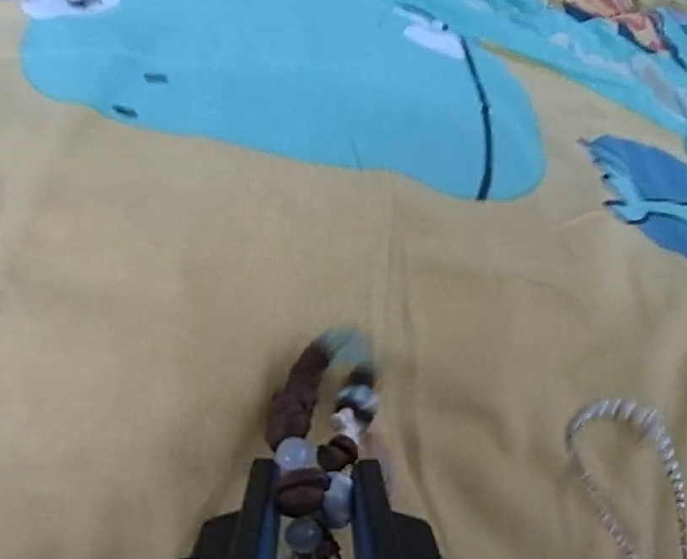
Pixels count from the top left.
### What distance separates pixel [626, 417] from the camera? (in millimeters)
about 177 mm

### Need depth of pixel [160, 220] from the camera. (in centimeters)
about 17.8 cm

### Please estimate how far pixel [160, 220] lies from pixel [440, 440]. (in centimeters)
about 12.1 cm

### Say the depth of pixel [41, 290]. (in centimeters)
about 15.0 cm

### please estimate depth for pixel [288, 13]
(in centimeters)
about 31.7 cm

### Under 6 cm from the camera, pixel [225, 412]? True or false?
false

